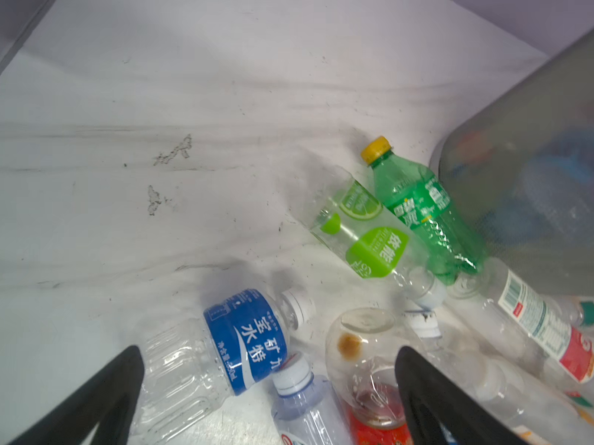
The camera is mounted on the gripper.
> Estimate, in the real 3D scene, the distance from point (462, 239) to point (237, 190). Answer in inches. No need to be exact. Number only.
9
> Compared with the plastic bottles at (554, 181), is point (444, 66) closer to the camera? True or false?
False.
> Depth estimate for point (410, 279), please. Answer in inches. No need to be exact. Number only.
10
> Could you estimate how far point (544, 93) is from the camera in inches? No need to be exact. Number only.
10
